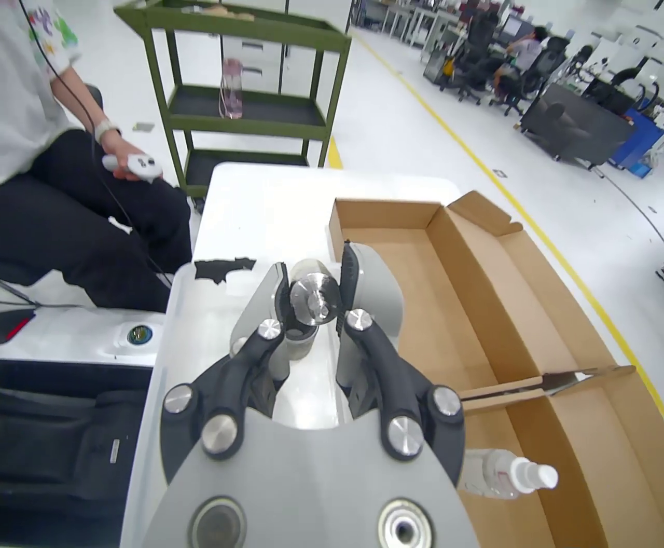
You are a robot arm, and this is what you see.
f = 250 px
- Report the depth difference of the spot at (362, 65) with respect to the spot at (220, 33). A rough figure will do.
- Roughly 8 ft.
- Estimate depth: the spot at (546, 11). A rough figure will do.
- Roughly 11 ft.
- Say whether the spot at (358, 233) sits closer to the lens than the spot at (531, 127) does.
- Yes.
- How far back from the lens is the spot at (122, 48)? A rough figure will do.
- Roughly 7 ft.
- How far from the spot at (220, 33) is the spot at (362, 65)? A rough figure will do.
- Roughly 11 ft.
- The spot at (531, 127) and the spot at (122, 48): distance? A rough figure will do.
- Roughly 14 ft.
